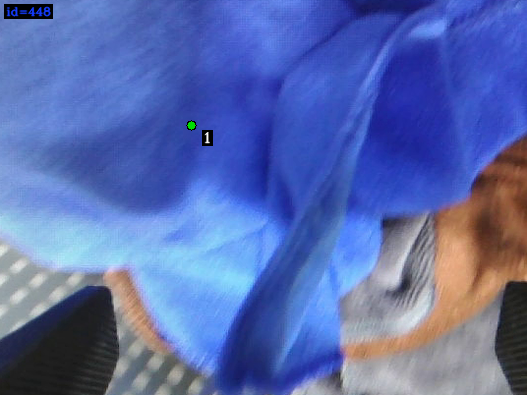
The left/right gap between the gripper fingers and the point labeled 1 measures 3 centimetres to the left.
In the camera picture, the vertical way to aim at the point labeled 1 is up.
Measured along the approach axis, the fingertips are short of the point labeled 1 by 3 centimetres.
